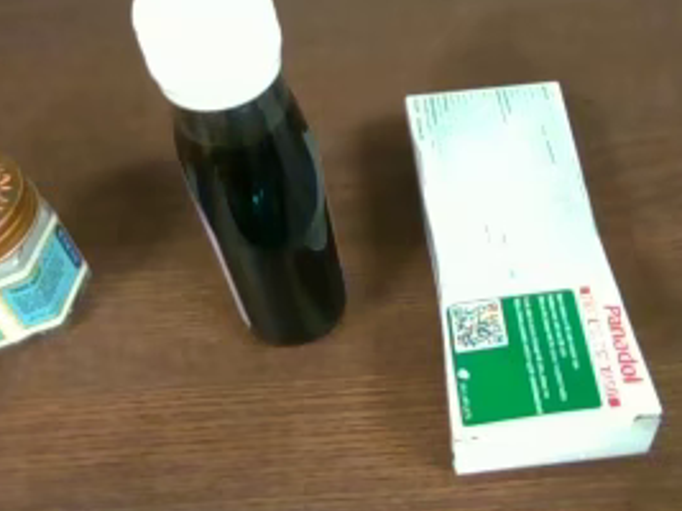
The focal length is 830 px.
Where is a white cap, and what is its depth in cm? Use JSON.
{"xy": [200, 11], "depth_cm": 17.4}
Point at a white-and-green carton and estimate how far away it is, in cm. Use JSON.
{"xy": [553, 394], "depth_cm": 20.2}
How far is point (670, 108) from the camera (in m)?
0.296
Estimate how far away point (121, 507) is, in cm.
22.4
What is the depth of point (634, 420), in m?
0.198
